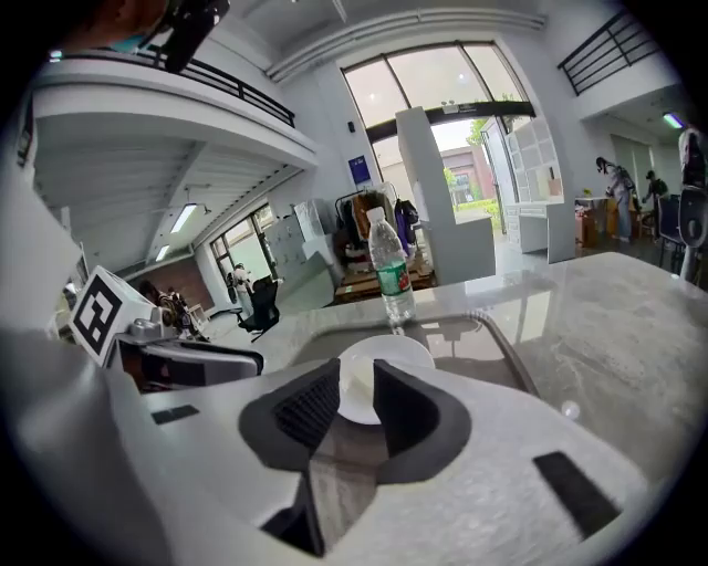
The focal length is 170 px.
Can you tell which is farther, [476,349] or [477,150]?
[477,150]

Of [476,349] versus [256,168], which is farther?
[256,168]

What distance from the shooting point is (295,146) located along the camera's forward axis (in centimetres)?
221.1

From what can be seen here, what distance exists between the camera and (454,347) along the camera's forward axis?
0.729 feet

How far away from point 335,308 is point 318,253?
8.052 ft

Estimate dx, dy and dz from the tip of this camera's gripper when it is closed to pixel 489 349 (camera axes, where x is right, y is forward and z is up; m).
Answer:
(0.198, 0.083, -0.053)

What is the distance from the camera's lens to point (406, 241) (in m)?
2.556

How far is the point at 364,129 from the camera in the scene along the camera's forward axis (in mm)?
2385

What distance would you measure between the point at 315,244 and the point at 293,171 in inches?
62.56

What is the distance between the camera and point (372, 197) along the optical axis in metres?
2.485

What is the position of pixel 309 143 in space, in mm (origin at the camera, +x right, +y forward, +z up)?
(-846, 2448, 2374)

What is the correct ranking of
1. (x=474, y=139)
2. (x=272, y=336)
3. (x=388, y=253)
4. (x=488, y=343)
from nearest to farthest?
(x=488, y=343) → (x=388, y=253) → (x=272, y=336) → (x=474, y=139)

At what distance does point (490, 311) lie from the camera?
10.18 inches

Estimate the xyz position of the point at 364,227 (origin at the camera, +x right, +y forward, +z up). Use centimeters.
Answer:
(12.0, 244.7, 73.6)

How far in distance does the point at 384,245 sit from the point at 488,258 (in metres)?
1.639

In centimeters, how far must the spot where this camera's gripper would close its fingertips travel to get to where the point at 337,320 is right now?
32.4

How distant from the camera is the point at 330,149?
8.580 ft

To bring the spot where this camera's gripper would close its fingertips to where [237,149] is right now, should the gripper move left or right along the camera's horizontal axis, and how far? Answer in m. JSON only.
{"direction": "left", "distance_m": 1.694}

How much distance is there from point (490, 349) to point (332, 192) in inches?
126.00

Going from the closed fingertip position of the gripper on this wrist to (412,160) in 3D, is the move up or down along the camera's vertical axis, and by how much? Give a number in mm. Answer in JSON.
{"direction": "up", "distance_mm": 1154}

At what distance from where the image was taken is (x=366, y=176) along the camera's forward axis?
263.4cm

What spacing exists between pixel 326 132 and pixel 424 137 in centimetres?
228.0

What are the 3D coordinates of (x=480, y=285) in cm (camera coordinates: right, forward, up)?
(30.3, 35.1, -2.4)

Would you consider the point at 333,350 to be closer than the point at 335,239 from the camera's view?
Yes

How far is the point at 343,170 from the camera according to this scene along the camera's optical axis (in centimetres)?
269.4

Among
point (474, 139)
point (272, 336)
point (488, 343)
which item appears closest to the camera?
point (488, 343)

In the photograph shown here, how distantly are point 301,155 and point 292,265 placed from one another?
6.559 ft
